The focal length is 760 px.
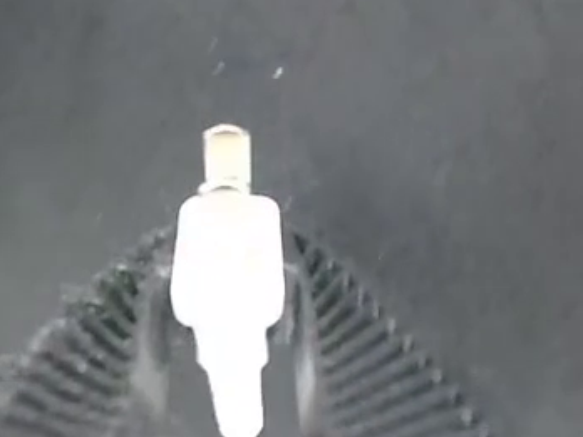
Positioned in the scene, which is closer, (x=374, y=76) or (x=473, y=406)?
(x=473, y=406)

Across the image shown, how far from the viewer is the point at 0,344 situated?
166 mm

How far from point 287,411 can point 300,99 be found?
0.077 metres

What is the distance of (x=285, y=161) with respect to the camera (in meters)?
0.162

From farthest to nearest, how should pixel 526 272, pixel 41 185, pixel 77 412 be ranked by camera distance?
pixel 526 272, pixel 41 185, pixel 77 412

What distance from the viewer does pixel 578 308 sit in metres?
0.187

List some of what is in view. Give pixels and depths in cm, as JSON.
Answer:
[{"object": "white two-prong plug", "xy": [228, 268], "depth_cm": 11.4}]

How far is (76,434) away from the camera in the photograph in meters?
0.087

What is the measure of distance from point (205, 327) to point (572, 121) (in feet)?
0.333

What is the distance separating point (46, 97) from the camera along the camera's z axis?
0.150 m

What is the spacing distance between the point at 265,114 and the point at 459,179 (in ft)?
0.153

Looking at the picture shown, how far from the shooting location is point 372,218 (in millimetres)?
170

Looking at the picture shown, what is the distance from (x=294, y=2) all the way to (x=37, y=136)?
0.058m

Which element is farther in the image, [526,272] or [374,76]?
[526,272]

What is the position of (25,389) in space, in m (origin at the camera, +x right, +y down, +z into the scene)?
(-0.031, 0.020, 0.091)

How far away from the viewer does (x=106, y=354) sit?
0.098 m

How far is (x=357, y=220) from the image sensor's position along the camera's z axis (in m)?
0.170

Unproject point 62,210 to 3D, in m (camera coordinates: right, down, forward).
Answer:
(-0.047, -0.002, 0.158)
